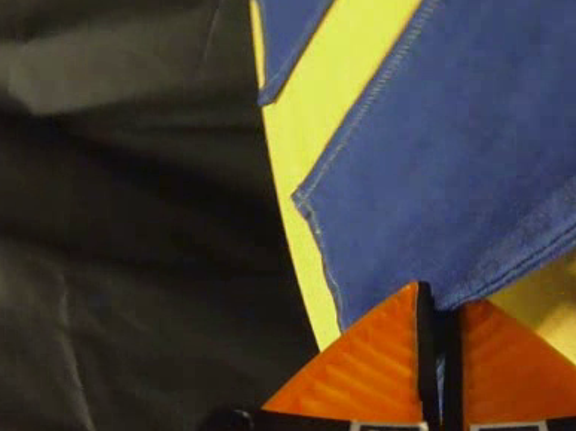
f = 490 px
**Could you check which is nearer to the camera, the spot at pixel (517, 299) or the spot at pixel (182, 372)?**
the spot at pixel (517, 299)

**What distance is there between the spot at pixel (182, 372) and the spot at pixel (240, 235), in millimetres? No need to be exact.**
around 275 millimeters

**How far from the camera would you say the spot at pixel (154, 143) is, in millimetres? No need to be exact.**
around 881 millimeters

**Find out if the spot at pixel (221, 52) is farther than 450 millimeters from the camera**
yes

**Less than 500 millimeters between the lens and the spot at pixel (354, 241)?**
yes

